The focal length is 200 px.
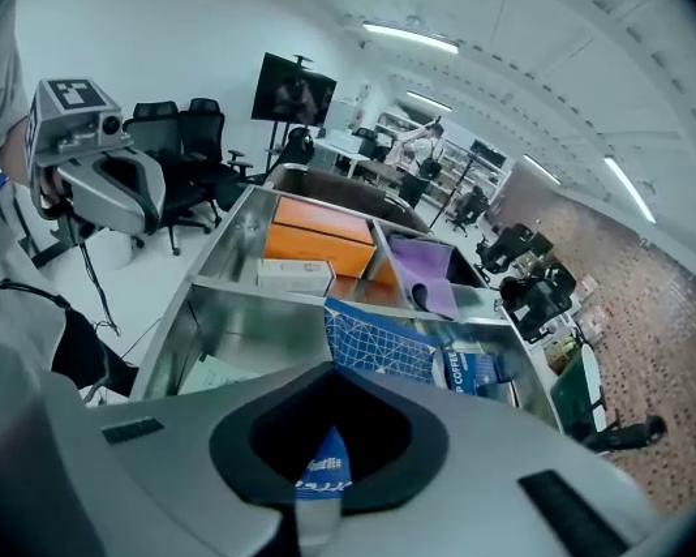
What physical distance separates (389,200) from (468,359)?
0.54 m

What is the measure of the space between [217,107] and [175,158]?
66.9 cm

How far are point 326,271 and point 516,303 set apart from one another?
2.18 metres

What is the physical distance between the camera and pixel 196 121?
1144mm

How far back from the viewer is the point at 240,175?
1.51 m

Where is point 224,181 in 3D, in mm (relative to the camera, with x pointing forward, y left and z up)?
(1399, 1059, 823)

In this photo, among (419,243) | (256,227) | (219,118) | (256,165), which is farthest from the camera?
(256,165)

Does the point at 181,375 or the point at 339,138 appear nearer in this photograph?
the point at 181,375

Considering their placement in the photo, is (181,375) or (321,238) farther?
(321,238)

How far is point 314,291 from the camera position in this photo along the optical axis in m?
0.28

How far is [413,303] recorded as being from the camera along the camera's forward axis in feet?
0.74

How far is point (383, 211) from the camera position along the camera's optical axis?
664 mm

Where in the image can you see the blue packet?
(378,341)

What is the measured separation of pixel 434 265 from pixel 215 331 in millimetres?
373

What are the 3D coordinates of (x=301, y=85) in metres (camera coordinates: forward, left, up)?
(1.568, 0.494, 2.125)

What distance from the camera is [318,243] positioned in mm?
270

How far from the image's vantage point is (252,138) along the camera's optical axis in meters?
1.88

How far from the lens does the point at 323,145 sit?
2.43m
